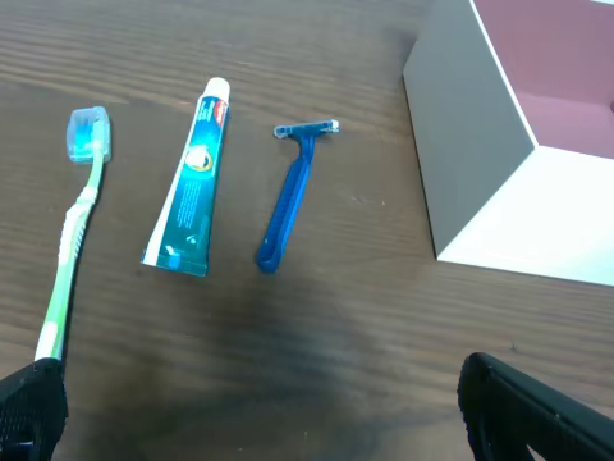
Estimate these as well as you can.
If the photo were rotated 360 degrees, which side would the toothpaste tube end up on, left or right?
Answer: left
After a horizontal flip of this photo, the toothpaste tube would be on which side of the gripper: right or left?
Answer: right
